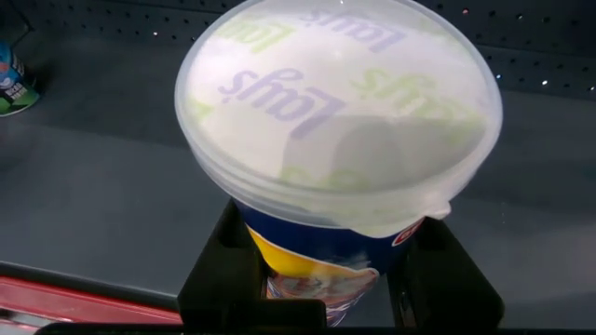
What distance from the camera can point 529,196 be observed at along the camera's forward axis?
11.63 inches

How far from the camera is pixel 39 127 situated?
334 mm

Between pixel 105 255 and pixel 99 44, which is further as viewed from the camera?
pixel 99 44

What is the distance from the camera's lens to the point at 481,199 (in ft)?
0.959

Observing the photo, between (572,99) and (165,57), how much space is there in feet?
1.701

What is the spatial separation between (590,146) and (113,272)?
494mm

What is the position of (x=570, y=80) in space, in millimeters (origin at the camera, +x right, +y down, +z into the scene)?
(323, -104, 356)

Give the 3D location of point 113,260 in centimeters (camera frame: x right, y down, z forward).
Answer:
(-15.2, 7.6, 25.4)

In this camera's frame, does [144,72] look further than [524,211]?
Yes

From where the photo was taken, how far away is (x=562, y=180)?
1.010ft

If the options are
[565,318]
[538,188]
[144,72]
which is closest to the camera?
[565,318]

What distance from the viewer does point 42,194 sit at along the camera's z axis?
287 mm

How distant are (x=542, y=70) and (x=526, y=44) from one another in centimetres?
4.4

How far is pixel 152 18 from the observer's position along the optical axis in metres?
0.384

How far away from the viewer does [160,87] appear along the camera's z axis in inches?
14.55

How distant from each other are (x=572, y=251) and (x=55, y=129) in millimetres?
521

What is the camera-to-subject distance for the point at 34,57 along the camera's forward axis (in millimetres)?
393

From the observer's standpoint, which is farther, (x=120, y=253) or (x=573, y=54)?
(x=573, y=54)

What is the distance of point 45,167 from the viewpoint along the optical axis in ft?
0.999

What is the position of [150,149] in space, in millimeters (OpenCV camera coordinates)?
(-152, -20, 320)

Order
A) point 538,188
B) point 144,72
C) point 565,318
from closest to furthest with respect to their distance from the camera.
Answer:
point 565,318 < point 538,188 < point 144,72

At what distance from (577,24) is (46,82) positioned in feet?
1.961

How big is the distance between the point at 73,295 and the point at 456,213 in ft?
1.093
